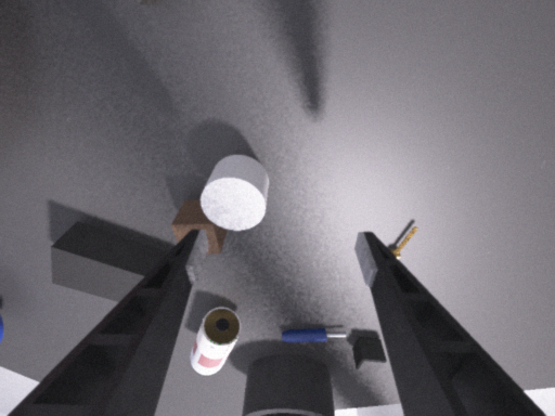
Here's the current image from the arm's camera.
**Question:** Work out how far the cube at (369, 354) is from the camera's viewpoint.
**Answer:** Around 23.4cm

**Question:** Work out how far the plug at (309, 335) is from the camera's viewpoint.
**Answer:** Around 23.5cm

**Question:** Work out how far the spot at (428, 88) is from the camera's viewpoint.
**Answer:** Around 11.6cm

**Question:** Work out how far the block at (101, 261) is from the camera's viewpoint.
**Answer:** Around 16.1cm

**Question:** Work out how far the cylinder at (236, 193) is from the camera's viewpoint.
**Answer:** Around 12.4cm

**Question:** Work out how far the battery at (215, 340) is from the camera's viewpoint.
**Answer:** Around 20.3cm

